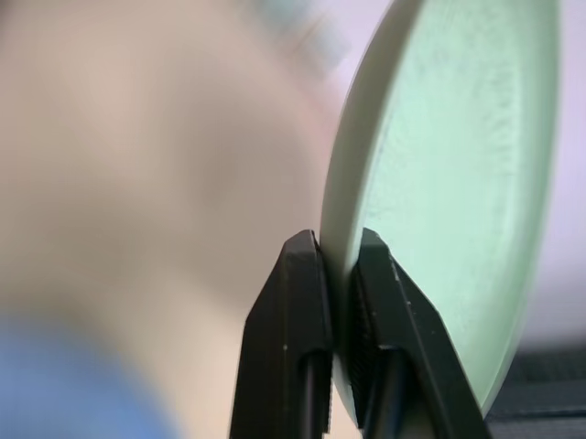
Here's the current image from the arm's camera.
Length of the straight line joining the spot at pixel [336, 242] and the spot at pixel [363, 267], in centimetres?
The distance is about 0.7 centimetres.

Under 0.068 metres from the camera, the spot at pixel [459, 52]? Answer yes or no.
No.

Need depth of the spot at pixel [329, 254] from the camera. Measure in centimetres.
Looks like 7.6 centimetres.

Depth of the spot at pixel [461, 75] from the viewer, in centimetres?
Around 13.7 centimetres.

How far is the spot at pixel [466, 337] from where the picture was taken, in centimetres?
Its depth is about 18.1 centimetres.

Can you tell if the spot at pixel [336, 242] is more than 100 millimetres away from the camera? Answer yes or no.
No.

